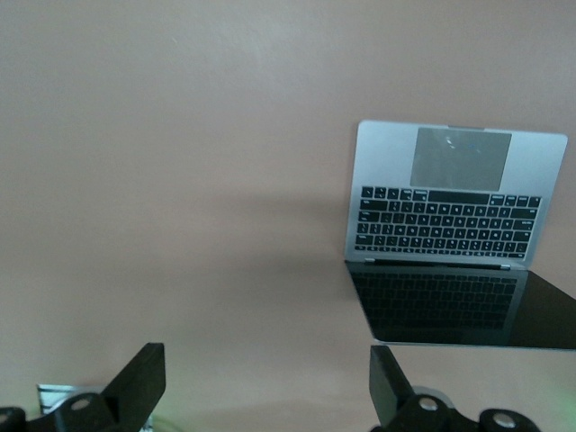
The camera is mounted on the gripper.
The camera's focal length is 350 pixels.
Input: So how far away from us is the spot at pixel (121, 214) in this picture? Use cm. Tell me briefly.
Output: Roughly 51.8 cm from the viewpoint.
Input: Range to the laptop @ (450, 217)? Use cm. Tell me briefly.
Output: The camera is 52.5 cm from the laptop @ (450, 217).
